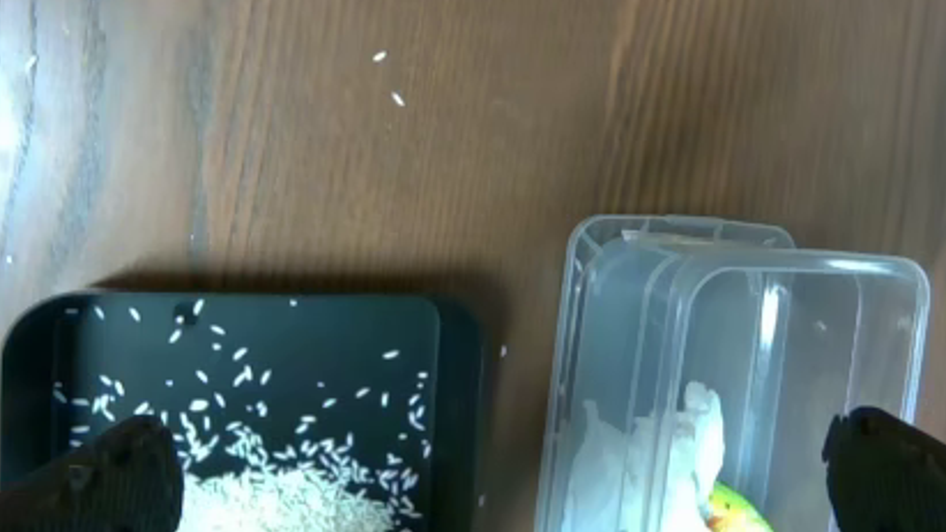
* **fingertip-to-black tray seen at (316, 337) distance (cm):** 26.9
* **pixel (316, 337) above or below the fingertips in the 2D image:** above
